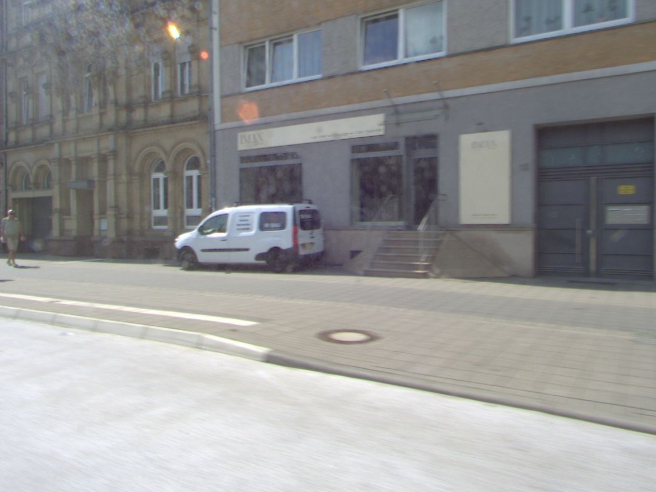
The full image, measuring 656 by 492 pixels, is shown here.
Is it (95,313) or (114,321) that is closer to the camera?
(114,321)

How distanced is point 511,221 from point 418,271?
2.66 meters

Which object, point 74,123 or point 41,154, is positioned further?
point 41,154

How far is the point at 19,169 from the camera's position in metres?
24.6

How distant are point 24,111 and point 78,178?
6.14 metres

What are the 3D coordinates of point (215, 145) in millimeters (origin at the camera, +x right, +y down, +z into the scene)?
(-3853, -3317, 17486)

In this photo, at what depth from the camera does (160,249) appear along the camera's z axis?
19.5m

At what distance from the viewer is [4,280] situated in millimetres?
12724

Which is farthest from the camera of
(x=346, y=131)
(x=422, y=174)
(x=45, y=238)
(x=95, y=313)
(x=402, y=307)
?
(x=45, y=238)

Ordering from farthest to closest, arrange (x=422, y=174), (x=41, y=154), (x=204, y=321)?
(x=41, y=154)
(x=422, y=174)
(x=204, y=321)

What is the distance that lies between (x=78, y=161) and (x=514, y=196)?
17619mm

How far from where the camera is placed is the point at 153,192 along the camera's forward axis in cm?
1997

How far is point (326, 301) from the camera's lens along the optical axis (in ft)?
29.0

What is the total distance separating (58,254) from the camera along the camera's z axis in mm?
22173

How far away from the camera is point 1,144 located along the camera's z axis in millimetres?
24903

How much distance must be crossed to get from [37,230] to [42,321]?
69.0ft

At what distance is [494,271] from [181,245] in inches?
346

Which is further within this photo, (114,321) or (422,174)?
(422,174)

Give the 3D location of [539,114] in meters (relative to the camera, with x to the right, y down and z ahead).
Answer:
(5.03, -3.01, 11.88)

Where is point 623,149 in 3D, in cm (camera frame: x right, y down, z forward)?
(682, -213, 1150)

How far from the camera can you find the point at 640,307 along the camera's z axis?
26.9ft

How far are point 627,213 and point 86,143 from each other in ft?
64.3

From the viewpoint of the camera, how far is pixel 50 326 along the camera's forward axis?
7294 millimetres
